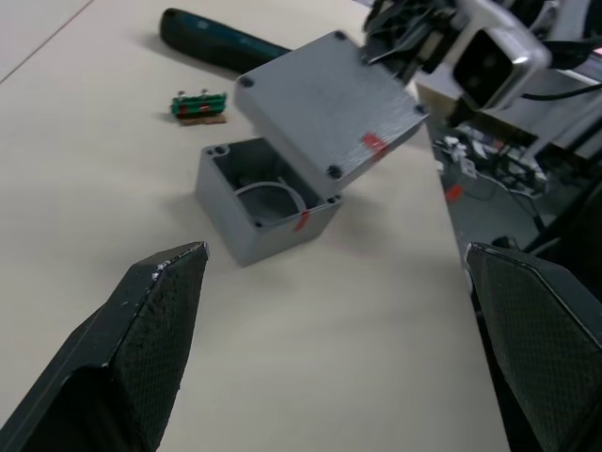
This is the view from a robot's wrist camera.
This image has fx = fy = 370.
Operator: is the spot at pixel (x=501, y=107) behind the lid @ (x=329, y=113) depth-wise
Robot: Yes.
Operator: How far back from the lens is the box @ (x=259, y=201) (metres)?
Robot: About 0.270 m.
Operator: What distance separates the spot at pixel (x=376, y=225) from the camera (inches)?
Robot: About 12.2 in.
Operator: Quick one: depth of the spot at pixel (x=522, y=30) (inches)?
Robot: About 9.3 in.
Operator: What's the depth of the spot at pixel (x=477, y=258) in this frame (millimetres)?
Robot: About 97 mm.
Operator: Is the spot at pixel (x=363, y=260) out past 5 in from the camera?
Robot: Yes.
